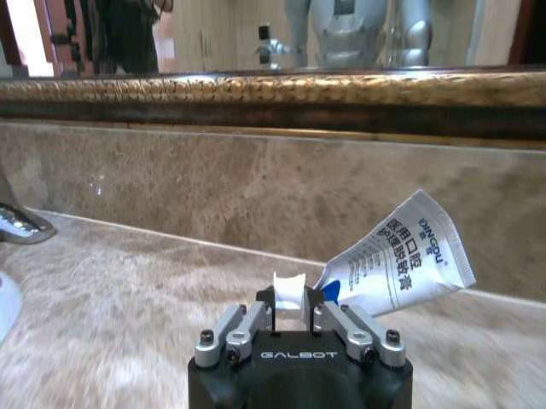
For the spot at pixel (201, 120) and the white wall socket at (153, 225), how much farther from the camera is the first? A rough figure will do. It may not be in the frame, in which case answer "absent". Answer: absent
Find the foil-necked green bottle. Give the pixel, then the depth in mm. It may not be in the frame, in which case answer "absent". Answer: absent
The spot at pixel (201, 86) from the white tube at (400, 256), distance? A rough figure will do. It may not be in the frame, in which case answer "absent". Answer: About 278 mm apart.
